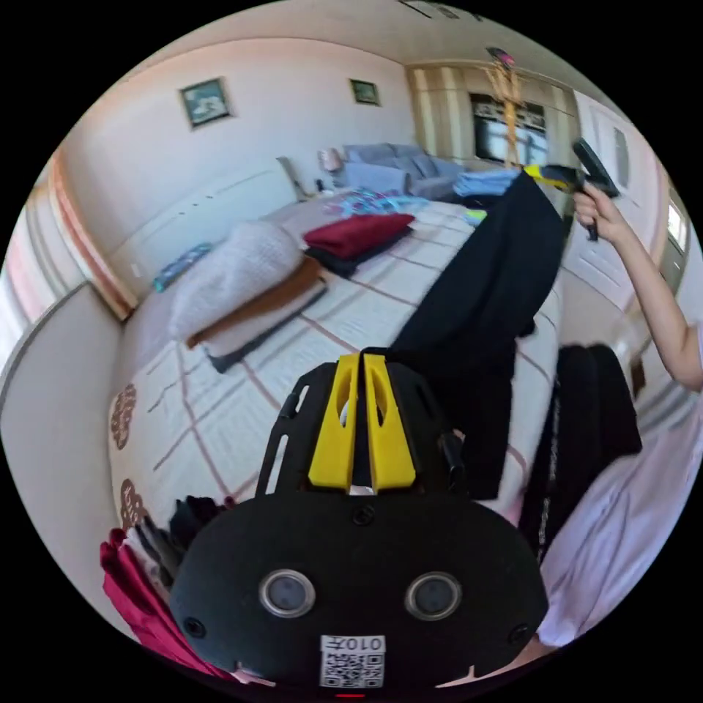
### How much deeper does the point at (432, 208) sit in the image than the point at (277, 406)? In cm, please.
62.6 centimetres

### Distance between the point at (504, 432) and the point at (448, 192) please
In cm, please.
377.4 centimetres

### Calculate the distance from the point at (415, 283) to the point at (185, 248). In cm, please.
228.0 centimetres

### am i right that the point at (185, 248) is further from camera than the point at (393, 315)
Reply YES or NO.
YES

### Between the point at (448, 192) and the point at (415, 283), which is further from where the shot was taken?
The point at (448, 192)

### For this image, determine the depth of the point at (504, 432). In cm, please.
30.5 centimetres

